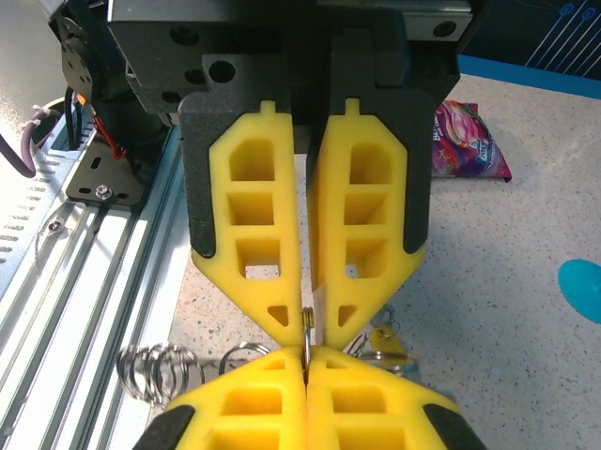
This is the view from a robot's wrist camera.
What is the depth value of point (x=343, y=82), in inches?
3.4in
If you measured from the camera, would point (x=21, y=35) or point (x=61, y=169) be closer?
Point (x=61, y=169)
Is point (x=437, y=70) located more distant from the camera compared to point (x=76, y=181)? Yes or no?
No
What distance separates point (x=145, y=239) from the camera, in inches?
13.3in
